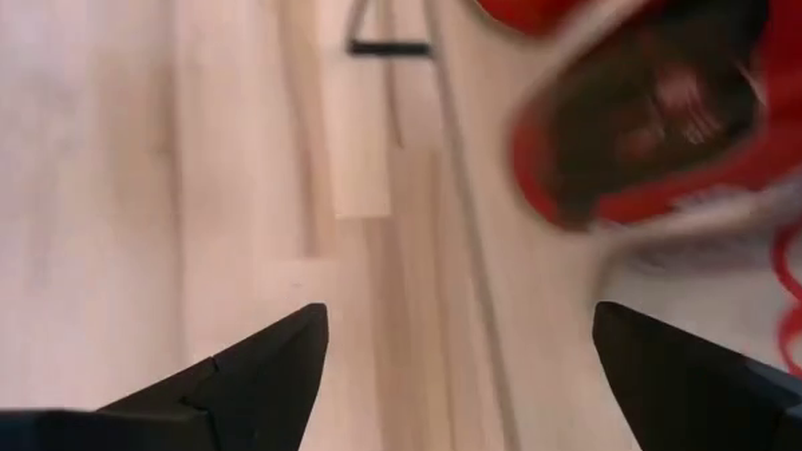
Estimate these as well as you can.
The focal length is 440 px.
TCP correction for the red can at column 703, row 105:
Right: 5.1 cm and up: 5.1 cm.
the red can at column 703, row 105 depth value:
9.5 cm.
